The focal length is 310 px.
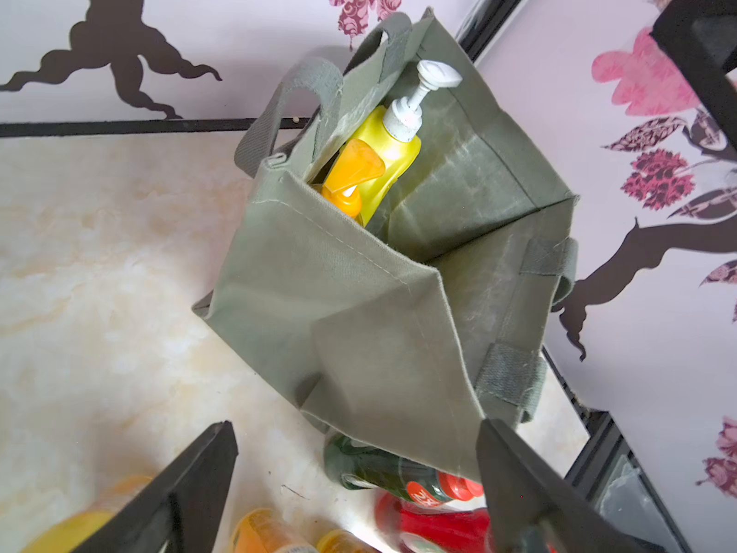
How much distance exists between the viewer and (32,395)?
271 millimetres

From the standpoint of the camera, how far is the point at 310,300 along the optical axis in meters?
0.229

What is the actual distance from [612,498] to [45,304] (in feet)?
2.882

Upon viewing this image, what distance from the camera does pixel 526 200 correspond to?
12.35 inches

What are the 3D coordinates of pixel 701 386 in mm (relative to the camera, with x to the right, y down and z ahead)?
(561, 174, 554)

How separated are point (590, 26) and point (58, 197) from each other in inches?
32.13

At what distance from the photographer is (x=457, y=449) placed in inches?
7.38

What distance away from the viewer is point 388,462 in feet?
0.904

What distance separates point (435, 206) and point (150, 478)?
1.269ft

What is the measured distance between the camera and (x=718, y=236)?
489mm

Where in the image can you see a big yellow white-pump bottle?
(386,153)

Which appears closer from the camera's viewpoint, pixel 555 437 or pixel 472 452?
pixel 472 452

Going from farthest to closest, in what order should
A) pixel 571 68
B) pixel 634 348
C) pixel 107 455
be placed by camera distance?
1. pixel 634 348
2. pixel 571 68
3. pixel 107 455

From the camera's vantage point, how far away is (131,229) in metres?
0.359

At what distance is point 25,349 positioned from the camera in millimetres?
278

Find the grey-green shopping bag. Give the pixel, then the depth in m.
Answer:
(340,286), 0.201 m

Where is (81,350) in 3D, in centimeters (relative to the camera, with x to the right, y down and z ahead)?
(-28.9, 7.0, 29.8)

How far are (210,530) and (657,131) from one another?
70.9cm

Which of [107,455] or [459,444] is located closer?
[459,444]
